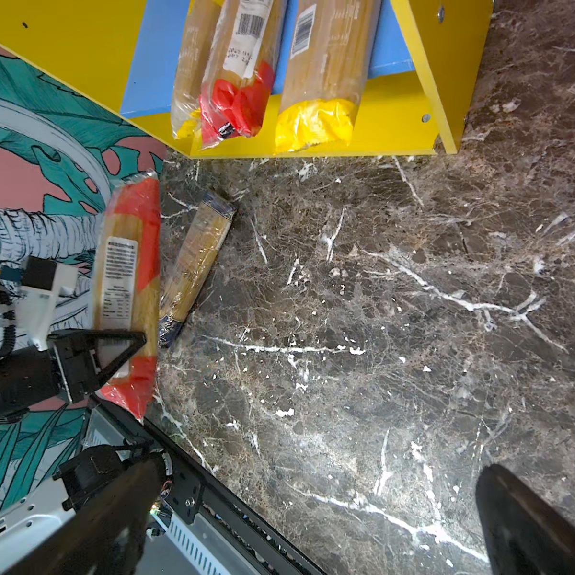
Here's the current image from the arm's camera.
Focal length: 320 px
the pasta packet seen at column 124, row 286 fingertip range - 39 cm
